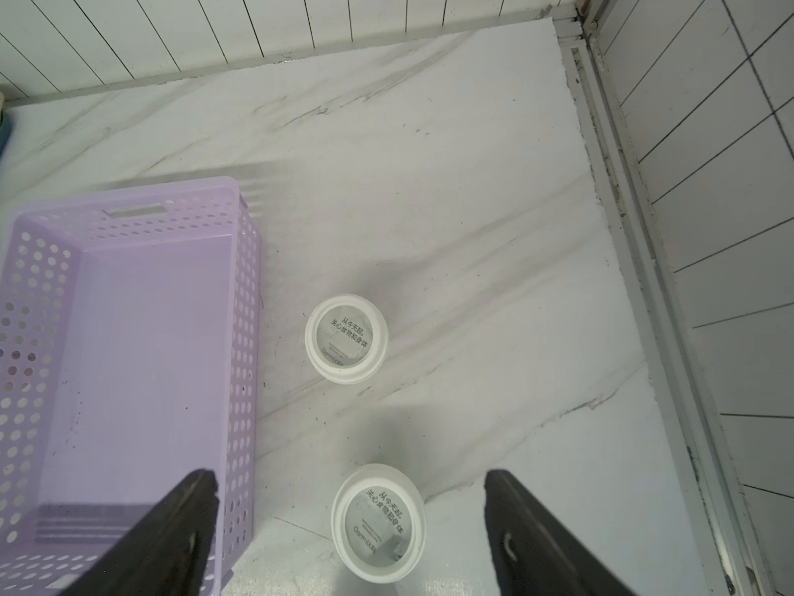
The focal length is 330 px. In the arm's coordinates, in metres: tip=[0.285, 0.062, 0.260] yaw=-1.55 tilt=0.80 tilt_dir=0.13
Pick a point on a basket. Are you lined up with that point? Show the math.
Basket: at (112, 392)
Going straight down, the gripper lands at: (377, 440)
Gap right in the picture ≈ -0.293 m
Gap up in the picture ≈ 0.041 m
Picture right, in the arm's axes = (cos(yaw), sin(yaw)) = (cos(-1.55), sin(-1.55)) = (0.021, -1.000)
Picture up, in the arm's axes = (-sin(yaw), cos(yaw)) = (1.000, 0.021)
Move = gap right · picture right + gap up · picture up = -0.293 · (0.021, -1.000) + 0.041 · (1.000, 0.021) = (0.035, 0.294) m
New position = tip + move = (0.285, 0.062) + (0.035, 0.294) = (0.320, 0.356) m
Length of the move = √(0.035² + 0.294²) = 0.296 m
Lined up (within 0.02 m)? 0.296 ≥ 0.02, so no
